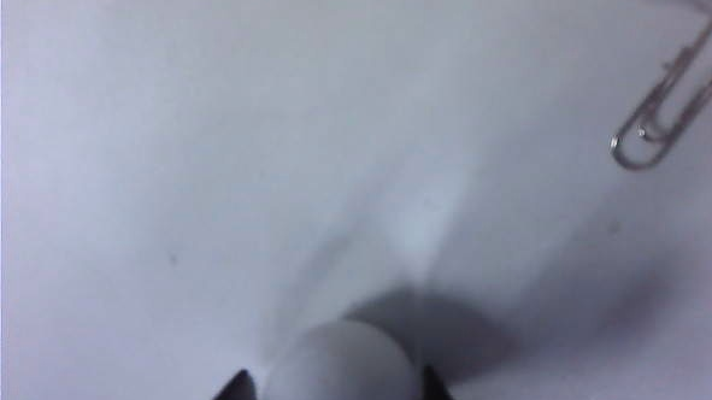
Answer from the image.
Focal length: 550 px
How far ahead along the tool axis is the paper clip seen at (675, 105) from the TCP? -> I'd say 20 mm.
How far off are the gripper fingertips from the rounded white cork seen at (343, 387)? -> 11 mm away.
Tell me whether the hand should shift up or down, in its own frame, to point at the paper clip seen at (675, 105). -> It's up.
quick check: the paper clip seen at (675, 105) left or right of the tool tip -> Right, I think.
